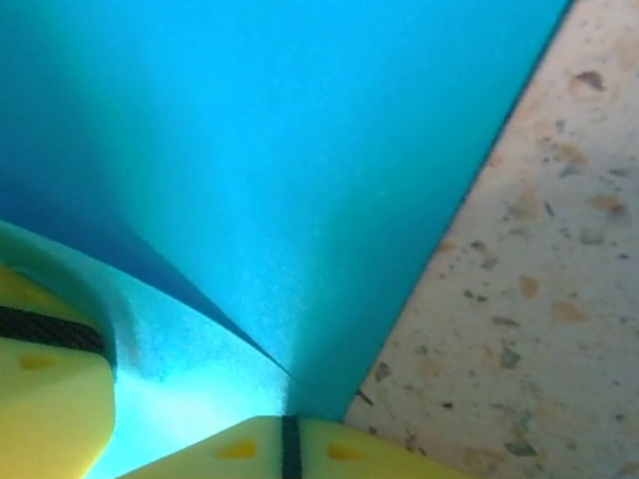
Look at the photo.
Query: For this image, determine the depth of the surface at column 79, row 258.
A) 107mm
B) 221mm
Result: A
Query: Camera distance of the surface at column 406, row 126?
A) 69mm
B) 229mm
C) 103mm
D) 153mm
Result: A
Query: depth of the surface at column 35, row 197 relative to the surface at column 175, row 457, how much more
A) 32mm
B) 21mm
Result: A
Query: Depth to the surface at column 475, row 323, please.
A) 52mm
B) 36mm
C) 73mm
D) 25mm
Result: C
Query: Tell me the distance from the camera to the surface at column 493, row 419.
A) 37mm
B) 77mm
Result: B
Query: How far away does the surface at column 157, row 197 sit from the point where this was shot?
A) 92mm
B) 130mm
Result: A
